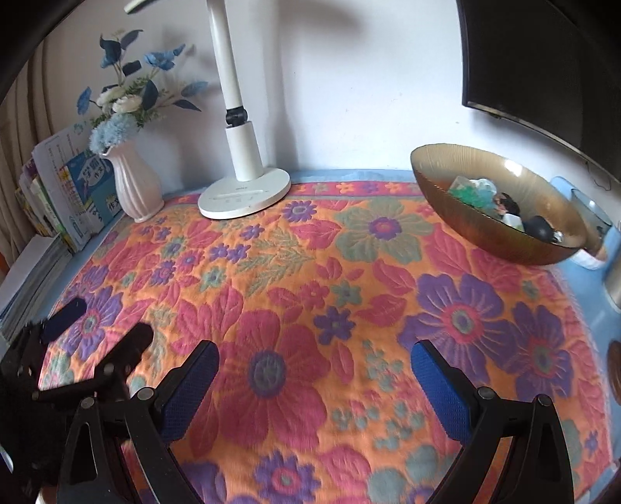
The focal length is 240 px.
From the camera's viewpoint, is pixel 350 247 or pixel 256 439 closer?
pixel 256 439

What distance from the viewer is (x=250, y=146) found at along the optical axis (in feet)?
1.110

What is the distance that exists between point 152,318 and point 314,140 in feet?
1.300

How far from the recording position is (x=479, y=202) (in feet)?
0.821

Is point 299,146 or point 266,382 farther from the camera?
point 299,146

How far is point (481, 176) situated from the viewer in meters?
0.307

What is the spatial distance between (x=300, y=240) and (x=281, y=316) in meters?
0.103

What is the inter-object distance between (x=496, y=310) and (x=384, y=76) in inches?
15.72

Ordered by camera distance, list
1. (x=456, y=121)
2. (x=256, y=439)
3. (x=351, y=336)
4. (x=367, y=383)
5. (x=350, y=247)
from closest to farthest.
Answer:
(x=256, y=439)
(x=367, y=383)
(x=351, y=336)
(x=350, y=247)
(x=456, y=121)

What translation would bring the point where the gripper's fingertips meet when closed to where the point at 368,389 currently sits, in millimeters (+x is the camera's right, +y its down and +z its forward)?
(36, 41, 16)

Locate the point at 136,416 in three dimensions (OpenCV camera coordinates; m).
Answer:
(-0.056, 0.045, 0.050)

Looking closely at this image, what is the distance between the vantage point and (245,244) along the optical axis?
10.67 inches

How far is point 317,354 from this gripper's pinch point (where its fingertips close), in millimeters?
46

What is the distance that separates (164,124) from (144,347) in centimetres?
49.2

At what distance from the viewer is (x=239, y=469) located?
0.359 ft

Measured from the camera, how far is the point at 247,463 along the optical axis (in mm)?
113

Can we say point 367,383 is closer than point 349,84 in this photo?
Yes

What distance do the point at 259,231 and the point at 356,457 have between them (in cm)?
25.7

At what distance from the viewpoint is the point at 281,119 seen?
0.374 meters

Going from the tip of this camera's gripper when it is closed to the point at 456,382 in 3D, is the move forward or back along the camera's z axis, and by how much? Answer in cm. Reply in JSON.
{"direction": "back", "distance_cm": 5.9}

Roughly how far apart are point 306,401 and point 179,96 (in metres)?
0.507

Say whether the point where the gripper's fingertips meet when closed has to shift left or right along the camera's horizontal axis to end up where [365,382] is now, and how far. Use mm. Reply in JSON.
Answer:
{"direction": "right", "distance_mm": 35}

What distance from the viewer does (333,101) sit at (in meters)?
0.343

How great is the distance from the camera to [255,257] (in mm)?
254

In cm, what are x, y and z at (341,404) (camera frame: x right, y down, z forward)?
(1.9, 8.5, 14.1)

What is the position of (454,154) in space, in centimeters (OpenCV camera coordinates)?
(23.2, -19.7, 30.6)

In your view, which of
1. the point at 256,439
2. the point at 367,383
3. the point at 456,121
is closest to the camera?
the point at 256,439
